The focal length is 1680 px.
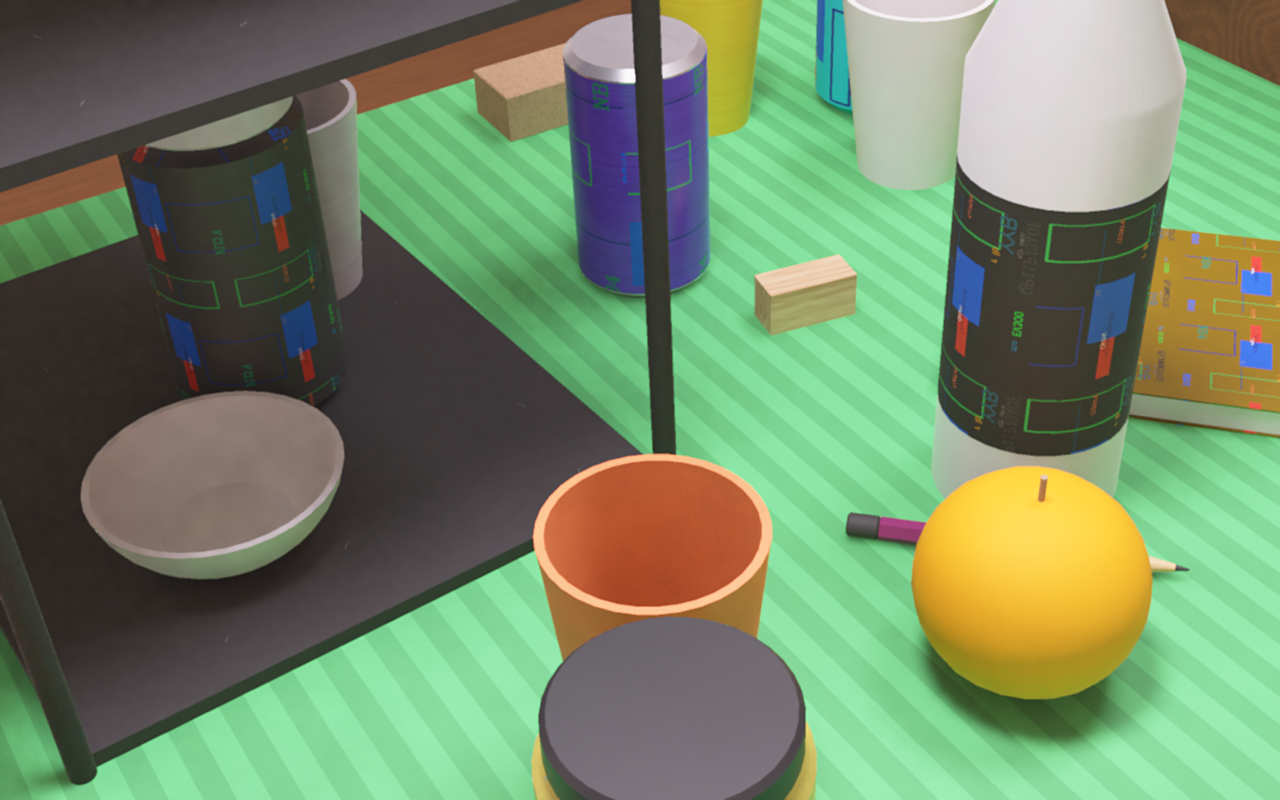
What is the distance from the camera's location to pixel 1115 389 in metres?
0.64

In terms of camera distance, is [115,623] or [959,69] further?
[959,69]

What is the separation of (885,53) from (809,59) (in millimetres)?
182

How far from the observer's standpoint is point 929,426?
0.73m

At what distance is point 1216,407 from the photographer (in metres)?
0.72

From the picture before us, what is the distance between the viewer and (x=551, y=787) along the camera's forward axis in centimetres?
44.8

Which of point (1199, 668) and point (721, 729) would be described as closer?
point (721, 729)

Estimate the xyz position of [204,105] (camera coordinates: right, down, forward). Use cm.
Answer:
(-12.9, -8.7, 49.8)

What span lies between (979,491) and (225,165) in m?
0.31

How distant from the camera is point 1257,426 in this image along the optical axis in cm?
71.7

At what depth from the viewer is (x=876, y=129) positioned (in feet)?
2.87

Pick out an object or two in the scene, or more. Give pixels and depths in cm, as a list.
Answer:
- bowl [214, 483]: 70.3 cm
- jar [240, 256]: 68.2 cm

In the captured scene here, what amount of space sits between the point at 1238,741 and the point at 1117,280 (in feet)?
0.55

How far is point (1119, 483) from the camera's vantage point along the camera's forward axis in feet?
2.29

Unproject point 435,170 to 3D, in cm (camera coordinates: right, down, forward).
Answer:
(-11.3, -12.7, 92.9)

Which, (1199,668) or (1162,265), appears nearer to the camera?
(1199,668)

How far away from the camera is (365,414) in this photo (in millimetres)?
744

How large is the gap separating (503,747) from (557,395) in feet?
0.65
